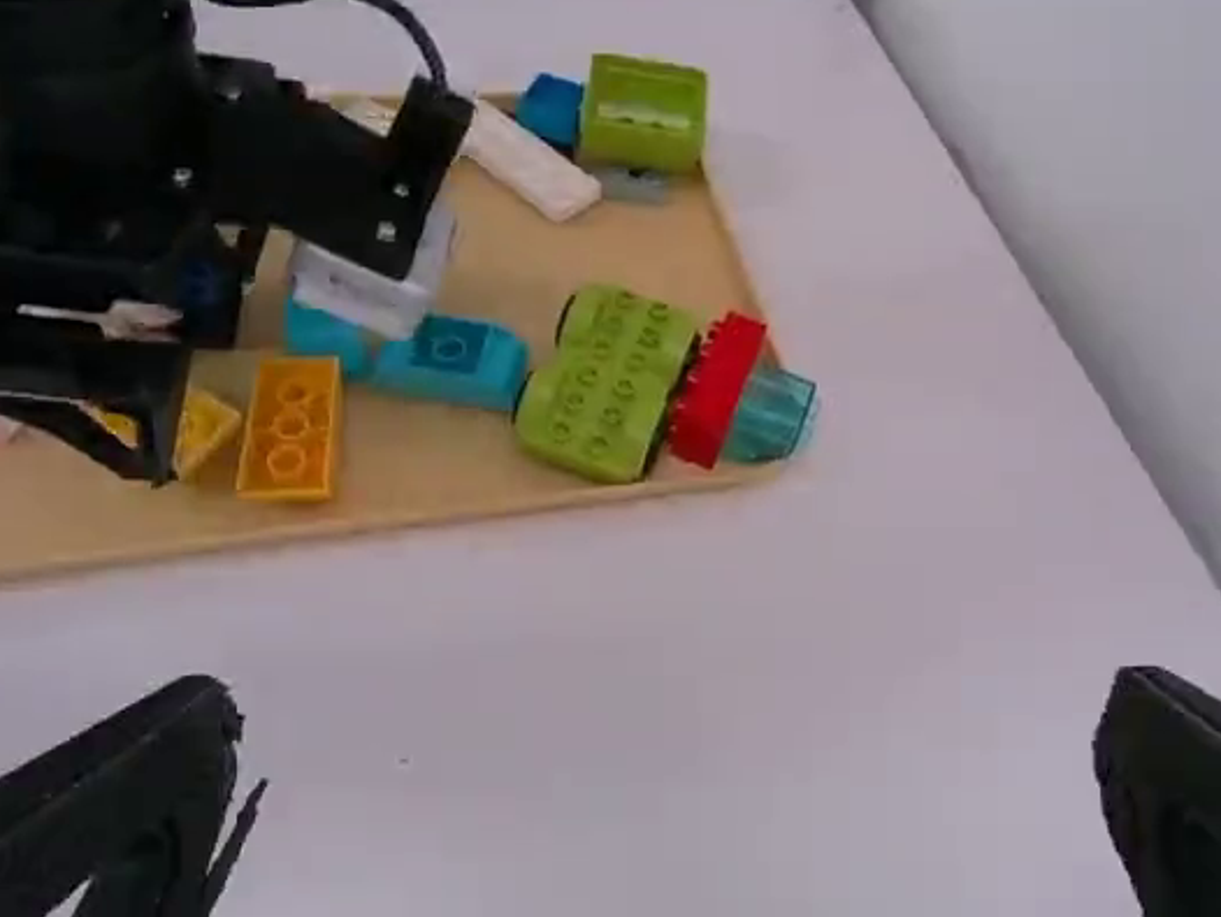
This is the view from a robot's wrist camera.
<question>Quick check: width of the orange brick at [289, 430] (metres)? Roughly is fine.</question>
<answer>0.04 metres</answer>
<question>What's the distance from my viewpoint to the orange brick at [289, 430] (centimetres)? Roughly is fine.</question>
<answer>36 centimetres</answer>
